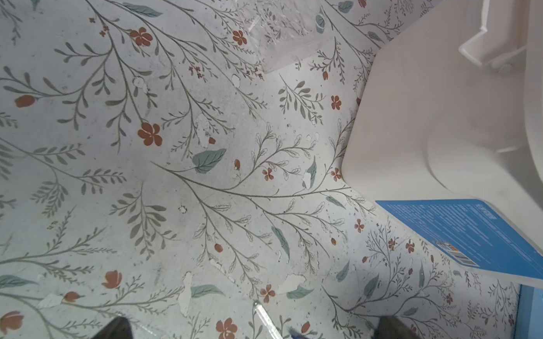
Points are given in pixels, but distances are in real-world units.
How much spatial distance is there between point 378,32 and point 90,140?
0.366 m

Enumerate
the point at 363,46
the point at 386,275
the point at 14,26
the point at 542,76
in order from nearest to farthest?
the point at 542,76 → the point at 14,26 → the point at 386,275 → the point at 363,46

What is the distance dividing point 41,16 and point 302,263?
0.921 ft

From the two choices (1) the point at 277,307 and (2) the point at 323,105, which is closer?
(1) the point at 277,307

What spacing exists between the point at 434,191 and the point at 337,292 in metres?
0.133

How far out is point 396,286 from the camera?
1.050 feet

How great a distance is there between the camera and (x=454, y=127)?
7.37 inches

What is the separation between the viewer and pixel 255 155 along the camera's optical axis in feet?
0.816

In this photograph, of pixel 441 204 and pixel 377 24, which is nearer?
pixel 441 204

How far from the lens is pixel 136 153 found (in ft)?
0.648

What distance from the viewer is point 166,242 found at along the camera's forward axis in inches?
7.82

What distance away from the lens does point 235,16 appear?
26.0 cm

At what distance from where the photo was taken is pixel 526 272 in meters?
0.290

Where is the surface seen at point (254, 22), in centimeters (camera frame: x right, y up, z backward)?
(-1.8, 13.9, -27.0)

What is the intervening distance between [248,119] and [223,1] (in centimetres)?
10.9

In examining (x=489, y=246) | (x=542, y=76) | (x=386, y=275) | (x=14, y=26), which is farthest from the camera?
(x=386, y=275)

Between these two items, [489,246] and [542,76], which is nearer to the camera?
[542,76]

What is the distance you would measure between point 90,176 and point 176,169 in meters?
0.059

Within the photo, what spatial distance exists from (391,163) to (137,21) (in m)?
0.240

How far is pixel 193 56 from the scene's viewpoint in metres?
0.233

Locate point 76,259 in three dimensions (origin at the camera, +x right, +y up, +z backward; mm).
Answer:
(-133, -58, -169)

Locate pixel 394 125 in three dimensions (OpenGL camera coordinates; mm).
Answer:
(111, 37, -246)

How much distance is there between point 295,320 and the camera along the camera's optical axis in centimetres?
24.4
